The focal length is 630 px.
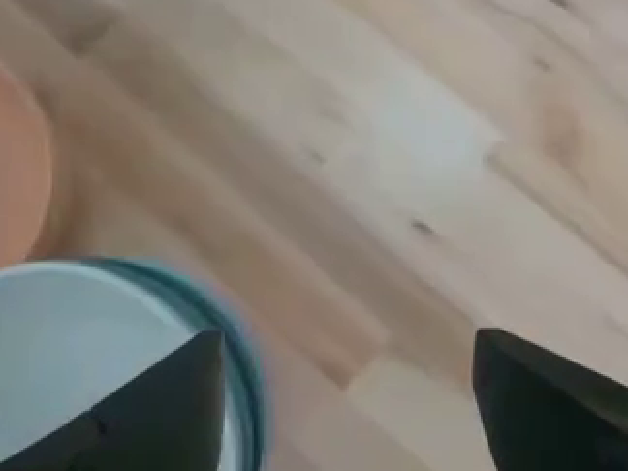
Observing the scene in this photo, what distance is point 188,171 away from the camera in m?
0.386

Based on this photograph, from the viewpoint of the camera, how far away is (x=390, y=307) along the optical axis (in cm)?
36.9

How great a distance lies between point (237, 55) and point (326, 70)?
0.057m

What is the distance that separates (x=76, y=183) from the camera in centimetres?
39.2

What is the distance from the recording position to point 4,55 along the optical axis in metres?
0.403

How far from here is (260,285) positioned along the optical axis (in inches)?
14.82

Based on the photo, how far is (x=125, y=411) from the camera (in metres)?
0.073

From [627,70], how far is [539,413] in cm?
34.3

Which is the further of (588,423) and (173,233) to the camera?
(173,233)

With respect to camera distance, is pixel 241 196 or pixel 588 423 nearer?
pixel 588 423

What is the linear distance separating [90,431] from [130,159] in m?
0.341

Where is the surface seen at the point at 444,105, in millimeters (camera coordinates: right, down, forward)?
(77, -77, 377)

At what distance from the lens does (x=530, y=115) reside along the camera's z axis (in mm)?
372

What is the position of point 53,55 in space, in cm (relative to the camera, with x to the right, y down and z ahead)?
(-16.9, -11.7, 40.0)

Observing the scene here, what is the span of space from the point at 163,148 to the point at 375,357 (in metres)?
0.181

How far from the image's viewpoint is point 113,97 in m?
0.395

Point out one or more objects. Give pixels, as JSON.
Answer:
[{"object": "white bowl", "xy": [57, 406]}]

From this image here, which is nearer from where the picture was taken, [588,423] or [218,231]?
[588,423]
